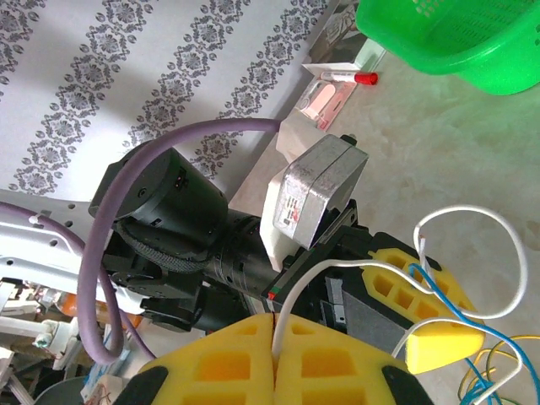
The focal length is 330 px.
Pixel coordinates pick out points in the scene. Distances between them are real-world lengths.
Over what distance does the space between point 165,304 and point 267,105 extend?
47.4 centimetres

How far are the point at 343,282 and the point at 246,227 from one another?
8.6cm

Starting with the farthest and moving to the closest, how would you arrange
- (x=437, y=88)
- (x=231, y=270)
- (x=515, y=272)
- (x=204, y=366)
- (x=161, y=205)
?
(x=437, y=88)
(x=515, y=272)
(x=231, y=270)
(x=161, y=205)
(x=204, y=366)

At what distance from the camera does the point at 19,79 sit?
561 mm

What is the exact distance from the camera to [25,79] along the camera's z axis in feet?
1.850

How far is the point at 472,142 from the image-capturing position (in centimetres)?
32.5

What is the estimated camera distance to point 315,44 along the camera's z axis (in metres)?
0.621

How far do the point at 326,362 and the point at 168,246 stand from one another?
0.151m

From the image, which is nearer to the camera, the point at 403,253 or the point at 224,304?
the point at 403,253

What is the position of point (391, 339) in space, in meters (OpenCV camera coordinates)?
(0.059, 0.064, 0.159)

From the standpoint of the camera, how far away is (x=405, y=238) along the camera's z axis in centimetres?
33.8

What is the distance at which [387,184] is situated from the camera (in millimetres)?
389

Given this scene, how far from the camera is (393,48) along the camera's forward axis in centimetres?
32.9

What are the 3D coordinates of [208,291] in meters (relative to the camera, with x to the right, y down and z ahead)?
(-0.088, 0.123, 0.477)

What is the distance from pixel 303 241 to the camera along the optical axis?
0.167 meters

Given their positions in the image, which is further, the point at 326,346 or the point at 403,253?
the point at 403,253

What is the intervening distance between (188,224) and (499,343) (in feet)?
0.749

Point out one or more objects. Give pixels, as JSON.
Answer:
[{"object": "white cable", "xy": [337, 266]}]
